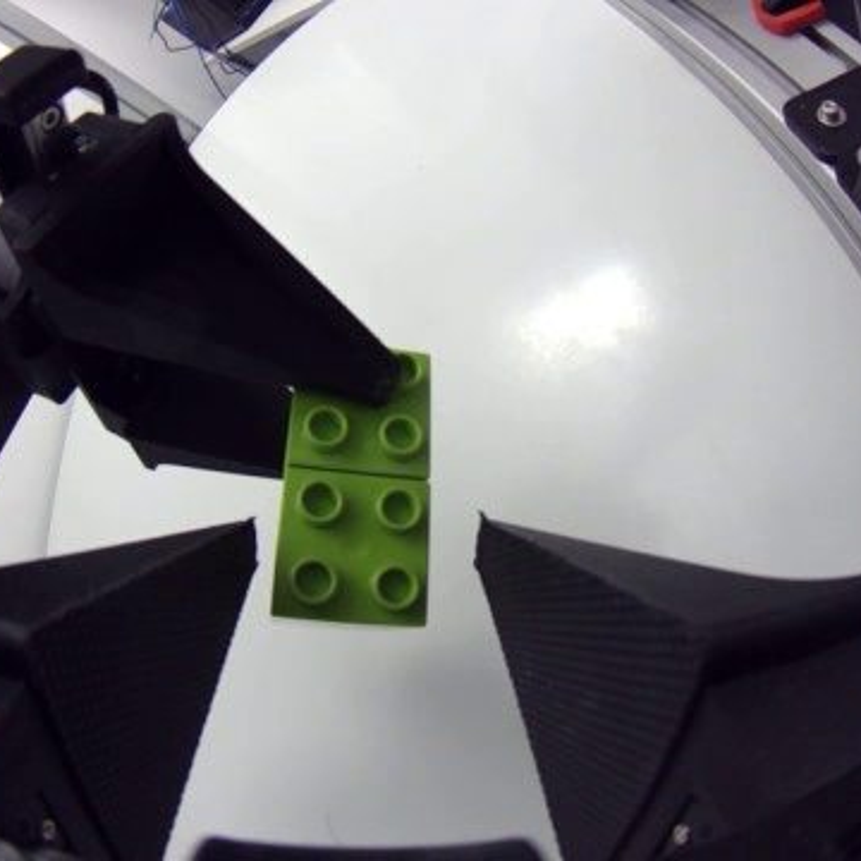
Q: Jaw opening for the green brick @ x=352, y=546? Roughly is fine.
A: ~3 centimeters
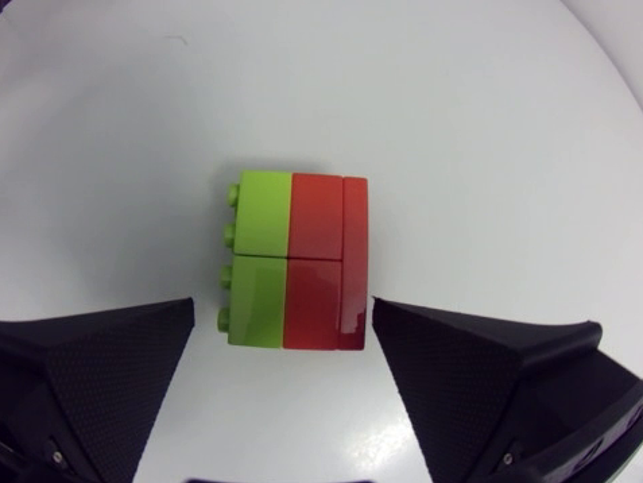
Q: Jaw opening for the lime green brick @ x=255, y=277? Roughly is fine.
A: ~2 centimeters
